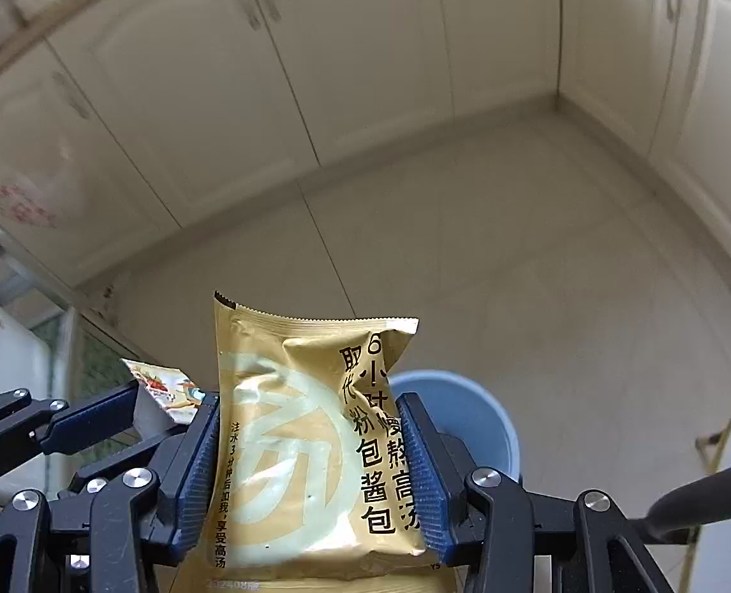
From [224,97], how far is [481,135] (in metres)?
0.809

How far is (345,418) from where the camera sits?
4.27 inches

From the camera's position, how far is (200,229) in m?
1.098

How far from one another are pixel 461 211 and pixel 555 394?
532mm

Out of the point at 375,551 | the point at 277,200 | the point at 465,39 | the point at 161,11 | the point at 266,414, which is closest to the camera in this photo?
the point at 375,551

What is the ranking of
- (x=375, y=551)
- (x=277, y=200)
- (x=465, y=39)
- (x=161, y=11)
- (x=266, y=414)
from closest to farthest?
(x=375, y=551), (x=266, y=414), (x=161, y=11), (x=465, y=39), (x=277, y=200)

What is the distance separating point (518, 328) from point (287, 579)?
830mm

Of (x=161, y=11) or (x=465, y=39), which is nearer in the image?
(x=161, y=11)

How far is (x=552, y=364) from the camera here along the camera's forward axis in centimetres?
76.8

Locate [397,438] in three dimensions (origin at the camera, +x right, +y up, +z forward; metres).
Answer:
(0.009, -0.038, 0.100)

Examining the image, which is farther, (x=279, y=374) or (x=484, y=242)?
(x=484, y=242)

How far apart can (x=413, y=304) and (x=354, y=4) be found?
71.8cm

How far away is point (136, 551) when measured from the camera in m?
0.047

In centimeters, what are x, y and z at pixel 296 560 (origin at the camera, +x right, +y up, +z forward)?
(-1.3, -6.0, 7.4)

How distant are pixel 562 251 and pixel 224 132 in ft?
2.940

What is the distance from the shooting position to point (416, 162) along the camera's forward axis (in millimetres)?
1156

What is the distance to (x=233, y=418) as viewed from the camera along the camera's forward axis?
100mm

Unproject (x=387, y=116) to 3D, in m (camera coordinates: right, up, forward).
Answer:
(0.075, 0.508, 1.040)

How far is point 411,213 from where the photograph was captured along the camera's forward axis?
104.4 cm

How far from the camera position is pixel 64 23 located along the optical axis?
0.481m

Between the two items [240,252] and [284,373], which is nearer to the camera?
[284,373]

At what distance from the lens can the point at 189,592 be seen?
0.211 ft

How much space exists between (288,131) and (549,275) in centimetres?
74.8
